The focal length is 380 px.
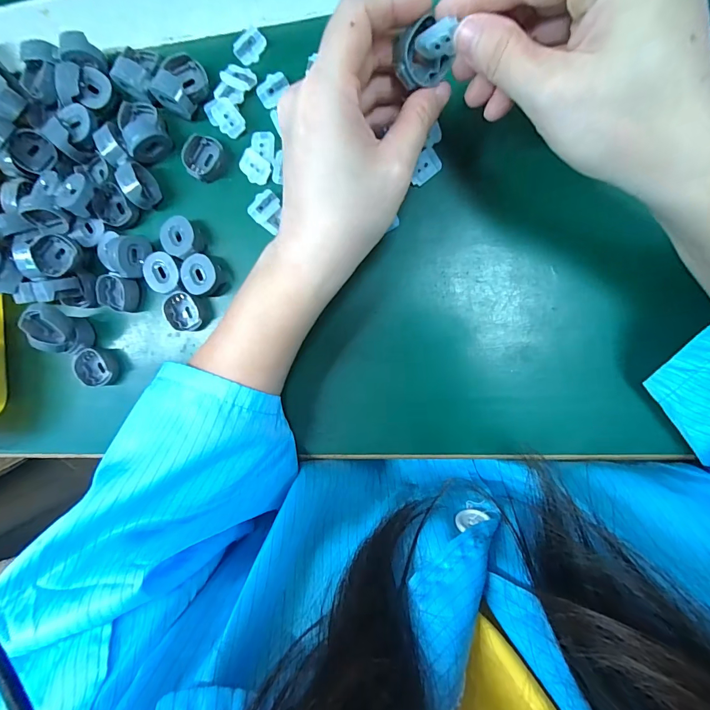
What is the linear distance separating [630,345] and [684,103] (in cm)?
14.0

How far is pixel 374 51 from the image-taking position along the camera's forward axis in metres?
0.18

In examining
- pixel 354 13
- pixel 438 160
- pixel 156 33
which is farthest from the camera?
pixel 156 33

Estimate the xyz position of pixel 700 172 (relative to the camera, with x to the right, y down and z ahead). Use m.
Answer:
(0.132, -0.069, 0.144)

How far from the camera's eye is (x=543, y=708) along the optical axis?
0.480 ft

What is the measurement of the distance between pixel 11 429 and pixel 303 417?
9.60 inches

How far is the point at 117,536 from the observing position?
0.681 feet

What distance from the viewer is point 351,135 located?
0.17 metres

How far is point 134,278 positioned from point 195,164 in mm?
92

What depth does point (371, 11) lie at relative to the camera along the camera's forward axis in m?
0.16

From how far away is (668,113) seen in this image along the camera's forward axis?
13.6 centimetres

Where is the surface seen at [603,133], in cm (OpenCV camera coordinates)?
(9.7, -8.6, 14.8)

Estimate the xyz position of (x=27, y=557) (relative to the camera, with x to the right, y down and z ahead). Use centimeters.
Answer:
(-16.0, 9.9, 18.5)

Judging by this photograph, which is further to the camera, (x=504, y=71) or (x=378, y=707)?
(x=504, y=71)

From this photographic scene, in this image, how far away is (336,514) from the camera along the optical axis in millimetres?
244

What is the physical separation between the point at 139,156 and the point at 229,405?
19.2 centimetres

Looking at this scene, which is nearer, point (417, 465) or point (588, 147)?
point (588, 147)

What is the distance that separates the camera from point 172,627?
0.17m

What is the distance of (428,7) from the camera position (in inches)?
6.74

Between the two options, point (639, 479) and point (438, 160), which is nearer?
point (639, 479)

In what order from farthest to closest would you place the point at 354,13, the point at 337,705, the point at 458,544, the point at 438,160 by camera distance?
1. the point at 438,160
2. the point at 458,544
3. the point at 354,13
4. the point at 337,705

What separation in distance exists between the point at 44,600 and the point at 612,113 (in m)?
0.33

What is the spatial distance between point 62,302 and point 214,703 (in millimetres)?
274
